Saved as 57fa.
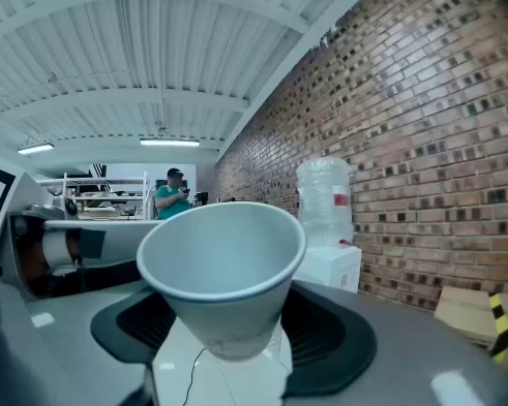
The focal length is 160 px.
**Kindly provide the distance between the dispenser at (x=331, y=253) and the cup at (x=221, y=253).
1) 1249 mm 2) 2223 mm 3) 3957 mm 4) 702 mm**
4

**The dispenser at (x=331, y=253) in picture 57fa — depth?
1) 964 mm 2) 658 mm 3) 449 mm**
2

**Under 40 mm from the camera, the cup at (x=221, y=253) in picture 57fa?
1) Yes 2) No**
2

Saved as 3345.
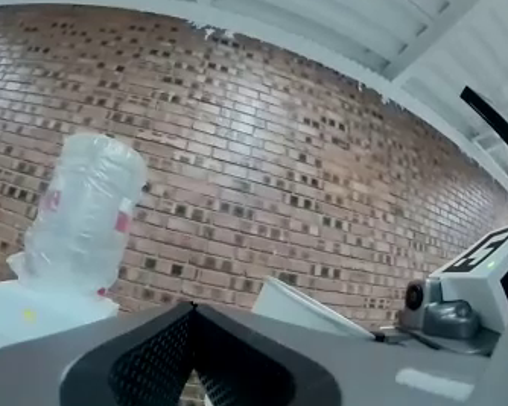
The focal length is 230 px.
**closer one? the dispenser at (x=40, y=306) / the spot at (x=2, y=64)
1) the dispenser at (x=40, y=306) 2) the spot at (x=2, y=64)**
1

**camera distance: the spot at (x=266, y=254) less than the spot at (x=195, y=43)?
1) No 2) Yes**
2

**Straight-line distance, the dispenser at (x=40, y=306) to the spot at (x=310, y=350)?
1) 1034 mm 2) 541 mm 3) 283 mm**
2

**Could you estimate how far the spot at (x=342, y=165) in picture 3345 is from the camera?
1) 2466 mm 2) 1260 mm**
2

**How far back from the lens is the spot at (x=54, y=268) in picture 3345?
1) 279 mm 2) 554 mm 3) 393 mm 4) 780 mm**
3

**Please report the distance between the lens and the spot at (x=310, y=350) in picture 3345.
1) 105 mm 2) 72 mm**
2

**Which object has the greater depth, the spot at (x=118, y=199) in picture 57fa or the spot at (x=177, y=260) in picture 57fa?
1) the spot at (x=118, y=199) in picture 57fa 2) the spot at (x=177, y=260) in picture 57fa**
1

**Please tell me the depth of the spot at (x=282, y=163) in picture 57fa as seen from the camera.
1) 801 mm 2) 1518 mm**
2

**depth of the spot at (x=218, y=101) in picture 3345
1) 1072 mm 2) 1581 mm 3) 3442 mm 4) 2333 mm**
1

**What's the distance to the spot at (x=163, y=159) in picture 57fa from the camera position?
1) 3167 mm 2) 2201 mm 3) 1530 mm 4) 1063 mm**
1

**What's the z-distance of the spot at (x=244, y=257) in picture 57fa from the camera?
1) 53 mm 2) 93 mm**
2

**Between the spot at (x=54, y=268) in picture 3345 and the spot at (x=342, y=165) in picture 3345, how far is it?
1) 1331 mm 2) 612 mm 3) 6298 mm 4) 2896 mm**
1

